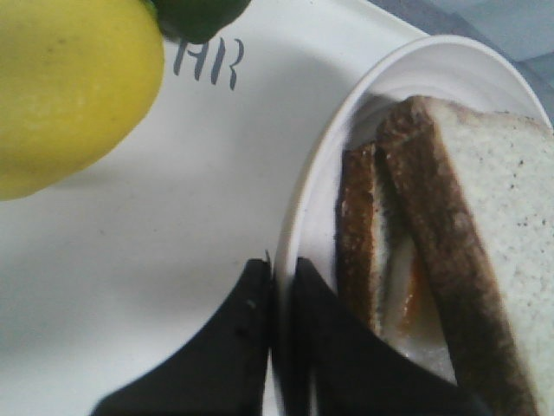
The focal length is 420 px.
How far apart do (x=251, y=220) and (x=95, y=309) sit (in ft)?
0.304

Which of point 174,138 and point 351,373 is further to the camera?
point 174,138

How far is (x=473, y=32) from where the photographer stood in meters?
0.513

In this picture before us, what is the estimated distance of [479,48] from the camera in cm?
16.6

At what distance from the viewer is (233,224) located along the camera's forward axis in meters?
0.232

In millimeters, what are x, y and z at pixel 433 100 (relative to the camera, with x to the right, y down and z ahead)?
(53, -30, 144)

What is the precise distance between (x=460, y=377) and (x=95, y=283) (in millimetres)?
142

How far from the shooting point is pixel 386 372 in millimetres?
67

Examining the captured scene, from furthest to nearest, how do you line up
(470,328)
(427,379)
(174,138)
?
(174,138)
(470,328)
(427,379)

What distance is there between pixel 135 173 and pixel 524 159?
16.3 cm

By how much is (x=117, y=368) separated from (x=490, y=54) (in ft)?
0.656

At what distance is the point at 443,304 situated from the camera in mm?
136

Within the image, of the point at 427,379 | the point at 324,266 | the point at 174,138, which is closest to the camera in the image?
the point at 427,379

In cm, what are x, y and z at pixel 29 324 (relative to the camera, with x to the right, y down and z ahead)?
(-9.4, 5.1, 16.2)

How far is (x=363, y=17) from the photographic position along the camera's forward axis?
0.328m

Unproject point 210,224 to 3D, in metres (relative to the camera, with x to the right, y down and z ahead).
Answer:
(-0.035, 0.018, 0.222)

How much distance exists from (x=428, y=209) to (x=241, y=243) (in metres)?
0.119

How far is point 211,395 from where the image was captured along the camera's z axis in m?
0.060

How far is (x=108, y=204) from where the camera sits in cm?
18.7

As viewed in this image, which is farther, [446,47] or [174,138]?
[174,138]

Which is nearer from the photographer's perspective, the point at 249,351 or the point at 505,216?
the point at 249,351

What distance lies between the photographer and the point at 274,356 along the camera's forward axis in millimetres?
108

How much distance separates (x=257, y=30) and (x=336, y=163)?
13.7 cm
